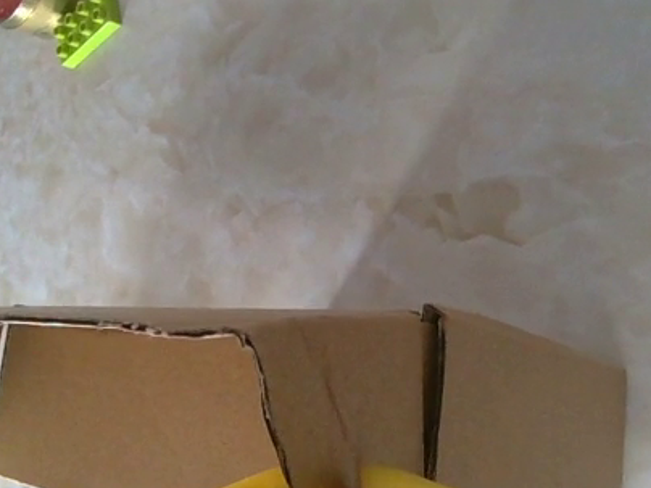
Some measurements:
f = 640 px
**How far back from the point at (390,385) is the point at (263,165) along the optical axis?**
About 243 mm

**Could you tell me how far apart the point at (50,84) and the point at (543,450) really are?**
About 464 mm

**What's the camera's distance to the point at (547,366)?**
About 169 mm

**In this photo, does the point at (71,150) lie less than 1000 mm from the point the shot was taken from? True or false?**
True

